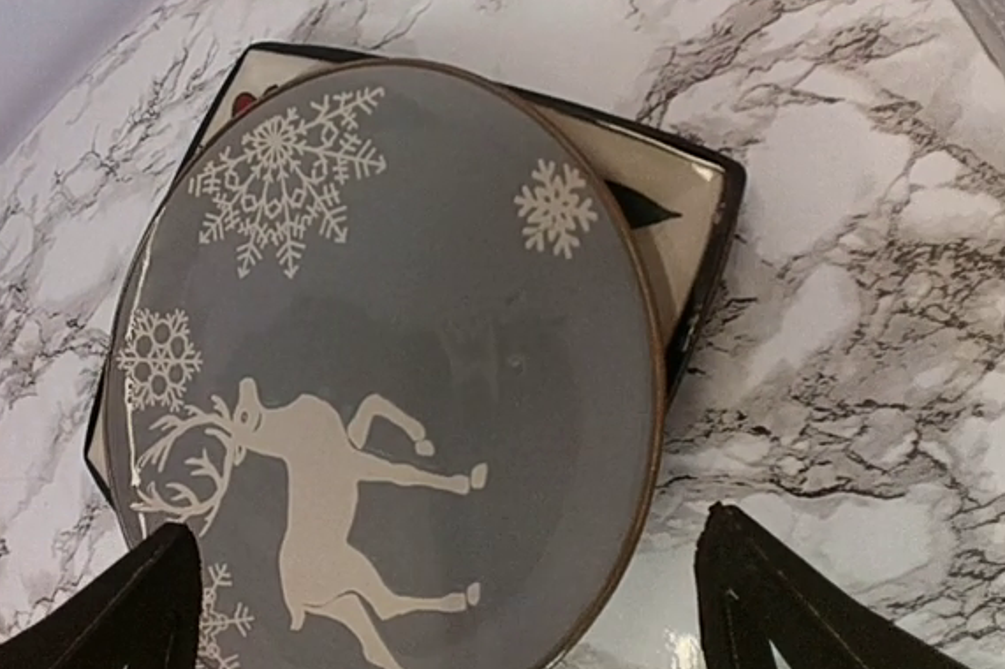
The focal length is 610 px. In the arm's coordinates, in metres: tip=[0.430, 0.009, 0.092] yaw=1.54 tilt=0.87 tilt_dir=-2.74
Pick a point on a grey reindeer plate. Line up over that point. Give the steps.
Grey reindeer plate: at (414, 497)
Going straight down, the gripper lands at: (533, 525)
Offset right in the picture ≈ -0.038 m
Offset up in the picture ≈ 0.006 m
Picture right, in the arm's axes = (cos(yaw), sin(yaw)) = (cos(1.54), sin(1.54)) = (0.031, 1.000)
Picture up, in the arm's axes = (-sin(yaw), cos(yaw)) = (-1.000, 0.031)
Move = offset right × picture right + offset up × picture up = -0.038 × (0.031, 1.000) + 0.006 × (-1.000, 0.031) = (-0.007, -0.038) m
Goal = tip + move = (0.430, 0.009) + (-0.007, -0.038) = (0.423, -0.029) m
Distance to move = √((-0.007)² + (-0.038)²) = 0.039 m
Lined up to begin with (within 0.02 m)? 0.039 ≥ 0.02, so no
